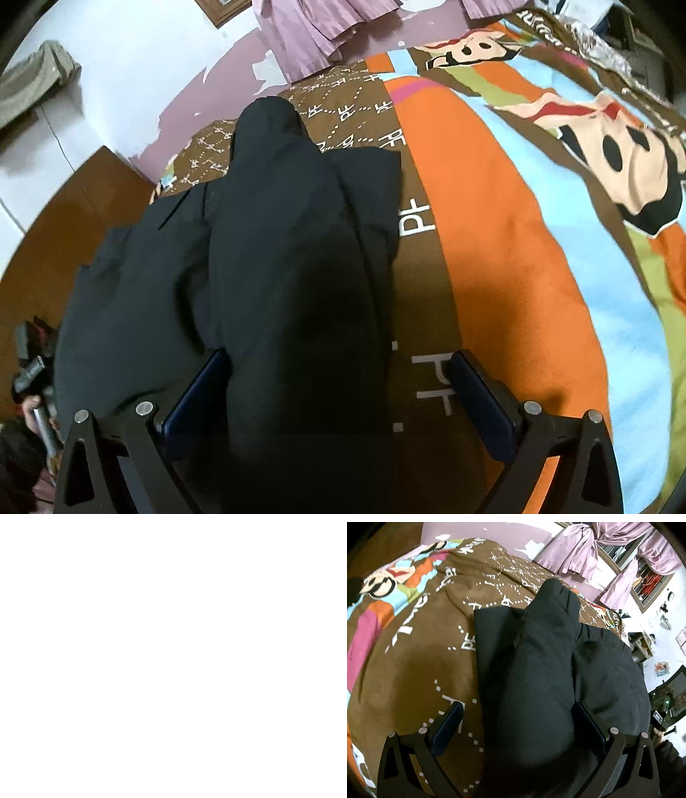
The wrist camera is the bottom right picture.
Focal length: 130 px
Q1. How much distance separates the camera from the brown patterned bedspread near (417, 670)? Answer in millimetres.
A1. about 123 millimetres

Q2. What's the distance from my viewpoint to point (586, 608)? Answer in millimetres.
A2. about 493 millimetres

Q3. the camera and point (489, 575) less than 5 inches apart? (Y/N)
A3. N

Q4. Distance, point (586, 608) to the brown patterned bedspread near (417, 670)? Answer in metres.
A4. about 0.633 metres

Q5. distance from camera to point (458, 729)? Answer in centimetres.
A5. about 10.7 centimetres

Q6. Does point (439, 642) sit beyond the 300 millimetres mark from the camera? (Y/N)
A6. N

